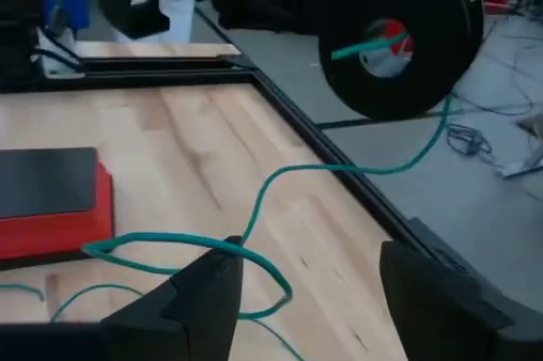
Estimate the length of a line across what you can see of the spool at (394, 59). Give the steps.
Real span ≈ 6.7 cm
Opposite edges: (321, 59), (472, 59)
Span in the image = 472 − 321 = 151 px
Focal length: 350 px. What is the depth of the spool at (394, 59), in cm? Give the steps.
Distance = focal length × real span / span in the image = 350 × 6.7 / 151 = 15.5 cm
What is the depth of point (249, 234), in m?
0.383
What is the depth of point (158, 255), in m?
0.339
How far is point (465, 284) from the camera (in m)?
0.076
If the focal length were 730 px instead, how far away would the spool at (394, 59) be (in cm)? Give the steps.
Distance = focal length × real span / span in the image = 730 × 6.7 / 151 = 32.4 cm
